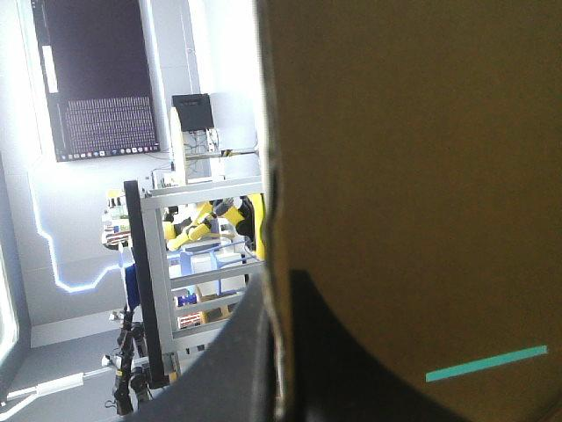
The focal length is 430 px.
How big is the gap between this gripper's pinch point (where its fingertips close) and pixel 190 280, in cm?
279.6

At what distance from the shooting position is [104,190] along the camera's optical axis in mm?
5219

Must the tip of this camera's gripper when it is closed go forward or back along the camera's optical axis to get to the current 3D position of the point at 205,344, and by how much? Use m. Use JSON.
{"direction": "forward", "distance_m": 1.725}

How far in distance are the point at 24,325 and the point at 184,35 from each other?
3852 millimetres

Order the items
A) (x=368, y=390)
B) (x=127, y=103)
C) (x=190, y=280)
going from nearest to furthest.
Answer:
(x=368, y=390) → (x=190, y=280) → (x=127, y=103)

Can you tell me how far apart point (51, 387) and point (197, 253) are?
2607 millimetres

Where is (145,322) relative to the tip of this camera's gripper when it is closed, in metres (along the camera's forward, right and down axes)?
(1.578, -0.515, 0.485)

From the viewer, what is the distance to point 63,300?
5.14 metres

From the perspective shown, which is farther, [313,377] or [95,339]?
[95,339]

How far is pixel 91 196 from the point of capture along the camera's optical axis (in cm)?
518.7

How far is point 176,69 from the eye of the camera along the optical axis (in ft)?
17.80

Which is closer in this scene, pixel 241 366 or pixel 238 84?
pixel 241 366

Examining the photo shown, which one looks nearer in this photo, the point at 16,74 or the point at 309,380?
the point at 309,380

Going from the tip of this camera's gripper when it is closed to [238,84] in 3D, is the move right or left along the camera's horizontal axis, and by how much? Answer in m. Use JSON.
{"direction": "left", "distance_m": 0.380}

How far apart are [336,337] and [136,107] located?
5.62 meters

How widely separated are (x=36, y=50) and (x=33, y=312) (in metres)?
2.99

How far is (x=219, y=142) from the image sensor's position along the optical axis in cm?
528.3

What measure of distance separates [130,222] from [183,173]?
1.76 meters

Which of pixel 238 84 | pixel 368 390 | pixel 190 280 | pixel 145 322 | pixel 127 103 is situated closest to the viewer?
pixel 368 390

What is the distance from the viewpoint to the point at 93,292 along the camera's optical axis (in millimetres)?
5228

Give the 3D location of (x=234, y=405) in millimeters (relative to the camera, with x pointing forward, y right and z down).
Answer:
(61, -6, 30)

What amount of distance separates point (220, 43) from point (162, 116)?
1.31 m

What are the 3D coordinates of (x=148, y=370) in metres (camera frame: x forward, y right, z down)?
(1.786, -0.525, 0.739)

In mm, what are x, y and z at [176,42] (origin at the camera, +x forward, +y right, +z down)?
(5413, -1259, -1820)

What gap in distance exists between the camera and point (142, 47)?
5304mm

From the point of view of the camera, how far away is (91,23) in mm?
5132

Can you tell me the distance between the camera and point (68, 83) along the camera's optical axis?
5.09 metres
